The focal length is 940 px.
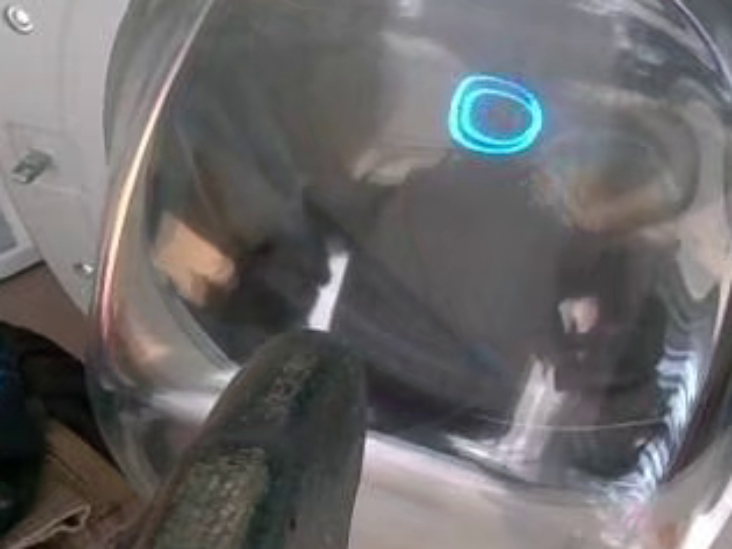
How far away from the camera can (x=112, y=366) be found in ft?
1.175

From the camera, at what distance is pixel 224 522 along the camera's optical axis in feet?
0.207

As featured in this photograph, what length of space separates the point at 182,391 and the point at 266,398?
0.925 ft

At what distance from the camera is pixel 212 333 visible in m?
0.351

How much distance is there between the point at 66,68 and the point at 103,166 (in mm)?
48

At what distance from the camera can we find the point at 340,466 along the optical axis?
0.083 m

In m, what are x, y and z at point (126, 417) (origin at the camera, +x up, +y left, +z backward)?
(-0.054, 0.089, -0.363)

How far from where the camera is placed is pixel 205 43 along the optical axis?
0.330m

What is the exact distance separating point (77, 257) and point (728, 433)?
318 millimetres

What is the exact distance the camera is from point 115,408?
0.366 m

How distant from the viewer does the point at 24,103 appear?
0.417 m

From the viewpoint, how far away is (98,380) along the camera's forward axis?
14.45 inches

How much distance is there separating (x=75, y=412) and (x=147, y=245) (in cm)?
24.0

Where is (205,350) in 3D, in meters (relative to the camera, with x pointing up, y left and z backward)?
(-0.028, 0.057, -0.351)

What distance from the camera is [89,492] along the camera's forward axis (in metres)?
0.496

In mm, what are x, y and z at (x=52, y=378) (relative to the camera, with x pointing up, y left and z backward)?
(-60, 178, -558)
